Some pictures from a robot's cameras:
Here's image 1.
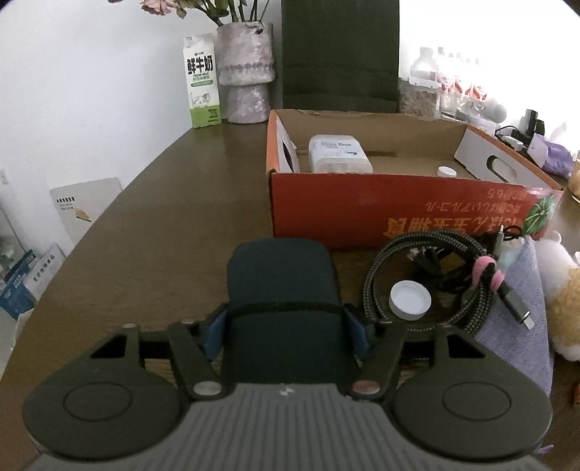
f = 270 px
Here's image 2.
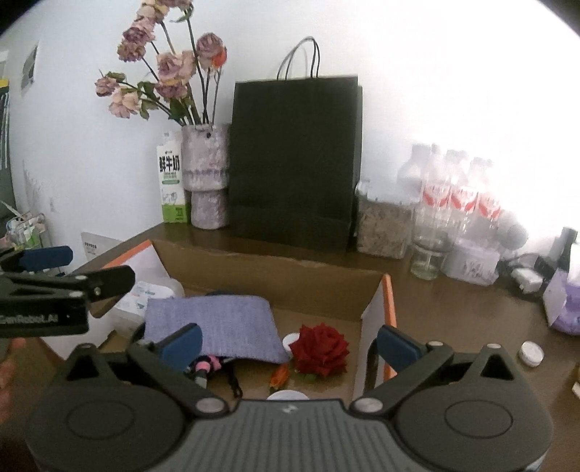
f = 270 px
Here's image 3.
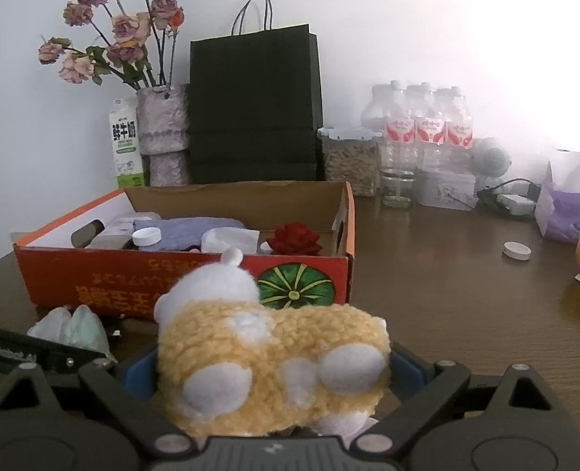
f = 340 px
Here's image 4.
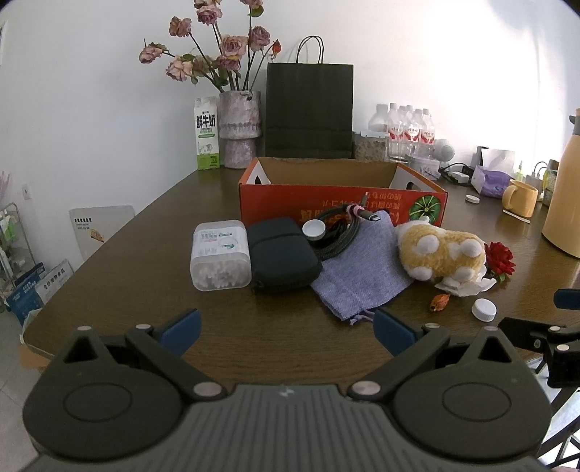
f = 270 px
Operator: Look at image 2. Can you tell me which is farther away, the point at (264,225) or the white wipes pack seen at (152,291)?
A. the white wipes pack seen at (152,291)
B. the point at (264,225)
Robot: B
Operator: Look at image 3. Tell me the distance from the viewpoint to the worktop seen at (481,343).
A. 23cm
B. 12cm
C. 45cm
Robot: A
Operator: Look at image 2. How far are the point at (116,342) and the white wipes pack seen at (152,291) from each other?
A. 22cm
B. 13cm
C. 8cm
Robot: C
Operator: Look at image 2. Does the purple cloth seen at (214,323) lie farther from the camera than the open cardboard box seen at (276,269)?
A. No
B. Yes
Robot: A
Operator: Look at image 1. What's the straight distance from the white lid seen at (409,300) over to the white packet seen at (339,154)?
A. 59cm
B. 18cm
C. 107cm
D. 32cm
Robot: B
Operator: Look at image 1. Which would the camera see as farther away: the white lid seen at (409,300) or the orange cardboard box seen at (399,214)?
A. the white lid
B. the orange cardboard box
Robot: B
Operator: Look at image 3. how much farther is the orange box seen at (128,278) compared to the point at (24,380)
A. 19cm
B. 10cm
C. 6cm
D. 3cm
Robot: A
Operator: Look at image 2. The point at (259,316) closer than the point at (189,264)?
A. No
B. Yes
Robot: B
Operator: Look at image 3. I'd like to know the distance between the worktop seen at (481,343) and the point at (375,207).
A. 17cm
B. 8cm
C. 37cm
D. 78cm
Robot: C
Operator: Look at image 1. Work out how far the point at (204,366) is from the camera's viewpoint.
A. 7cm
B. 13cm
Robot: A
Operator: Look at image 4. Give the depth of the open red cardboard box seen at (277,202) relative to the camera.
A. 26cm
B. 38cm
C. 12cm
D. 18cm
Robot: B
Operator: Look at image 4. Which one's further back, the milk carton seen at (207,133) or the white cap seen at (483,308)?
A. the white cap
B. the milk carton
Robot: B
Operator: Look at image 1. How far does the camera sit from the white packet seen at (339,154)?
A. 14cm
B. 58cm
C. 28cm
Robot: C
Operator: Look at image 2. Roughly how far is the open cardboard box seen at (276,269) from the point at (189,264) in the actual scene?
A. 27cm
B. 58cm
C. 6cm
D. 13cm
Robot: D
